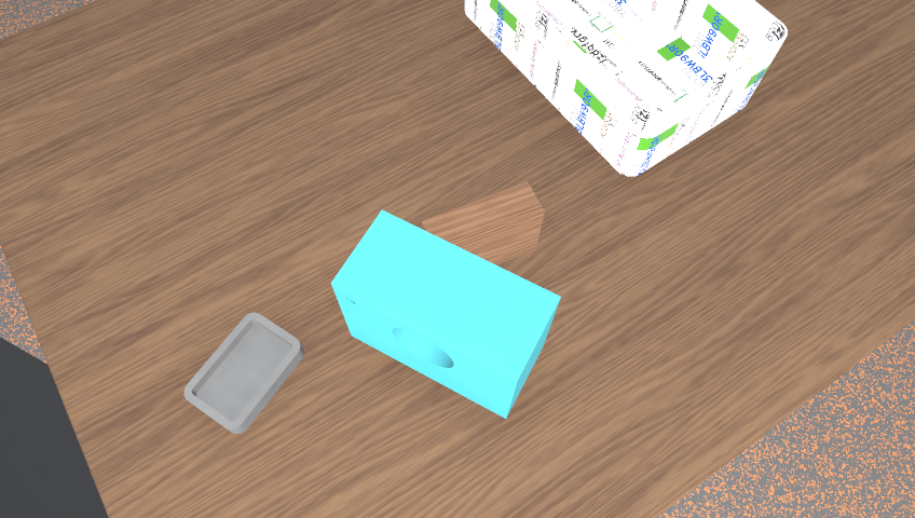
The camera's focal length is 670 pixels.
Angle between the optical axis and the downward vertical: 27°
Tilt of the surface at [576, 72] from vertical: 0°
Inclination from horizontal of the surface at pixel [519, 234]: 90°
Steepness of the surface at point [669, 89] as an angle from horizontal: 0°
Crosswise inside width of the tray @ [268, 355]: 4.5 centimeters
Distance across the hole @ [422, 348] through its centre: 5.2 centimeters
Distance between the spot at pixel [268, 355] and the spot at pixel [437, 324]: 17.3 centimeters
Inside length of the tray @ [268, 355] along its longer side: 7.4 centimeters
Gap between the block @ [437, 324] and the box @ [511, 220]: 0.4 centimeters
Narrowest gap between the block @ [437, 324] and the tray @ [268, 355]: 4.1 centimeters
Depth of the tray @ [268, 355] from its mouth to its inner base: 1.0 centimeters
